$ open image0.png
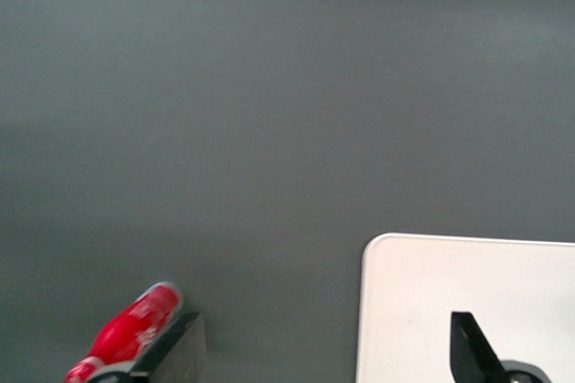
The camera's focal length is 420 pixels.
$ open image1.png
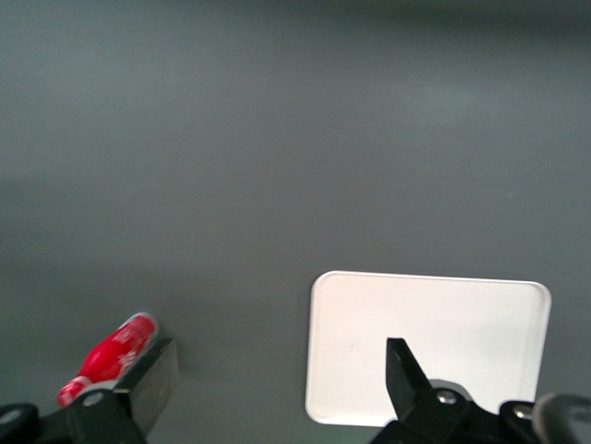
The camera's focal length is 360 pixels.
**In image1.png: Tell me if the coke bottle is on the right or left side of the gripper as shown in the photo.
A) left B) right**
A

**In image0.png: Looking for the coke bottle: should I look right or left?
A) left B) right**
A

